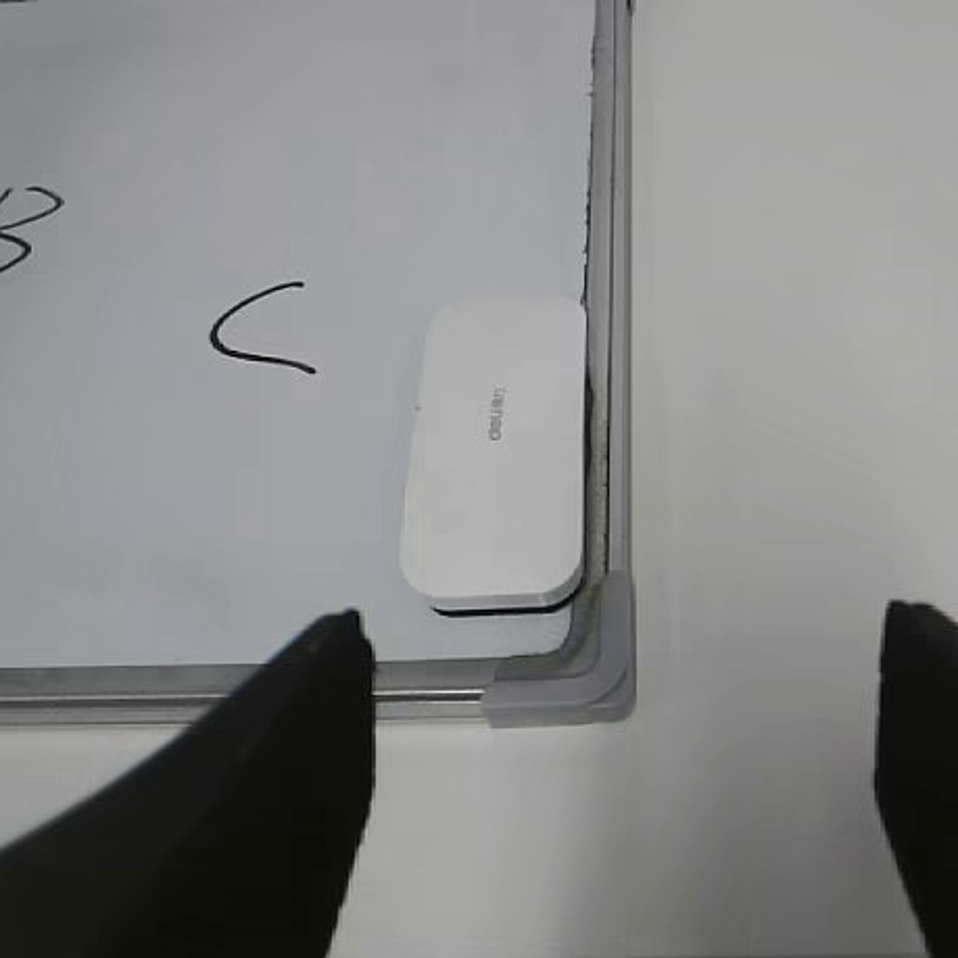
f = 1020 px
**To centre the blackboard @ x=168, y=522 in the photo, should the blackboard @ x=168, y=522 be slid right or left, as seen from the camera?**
right

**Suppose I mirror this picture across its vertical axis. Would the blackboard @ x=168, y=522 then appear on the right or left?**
right

